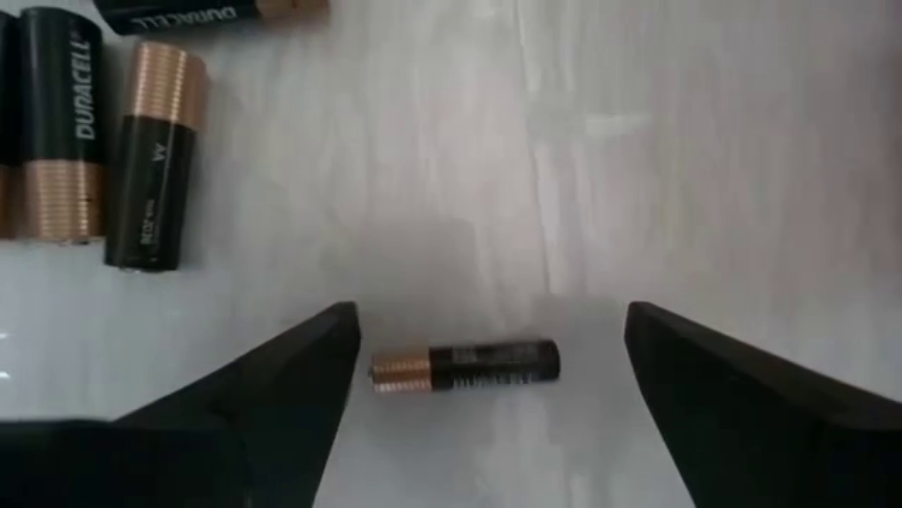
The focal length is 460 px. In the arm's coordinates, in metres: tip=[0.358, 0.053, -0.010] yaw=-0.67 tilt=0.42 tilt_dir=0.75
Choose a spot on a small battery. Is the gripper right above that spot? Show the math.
Small battery: at (64, 153)
Going straight down, the gripper lands at: (493, 329)
Gap right in the picture: about -0.088 m
Gap up in the picture: about 0.036 m
Picture right, in the arm's axes = (cos(yaw), sin(yaw)) = (cos(-0.67), sin(-0.67)) = (0.784, -0.621)
Picture up, in the arm's axes = (-sin(yaw), cos(yaw)) = (0.621, 0.784)
Move = gap right * picture right + gap up * picture up = -0.088 * (0.784, -0.621) + 0.036 * (0.621, 0.784) = (-0.047, 0.083) m
Goal = tip + move = (0.358, 0.053) + (-0.047, 0.083) = (0.311, 0.136) m
Distance to move = sqrt((-0.047)^2 + 0.083^2) = 0.095 m
Lined up (within 0.02 m)? 0.095 >= 0.02, so no
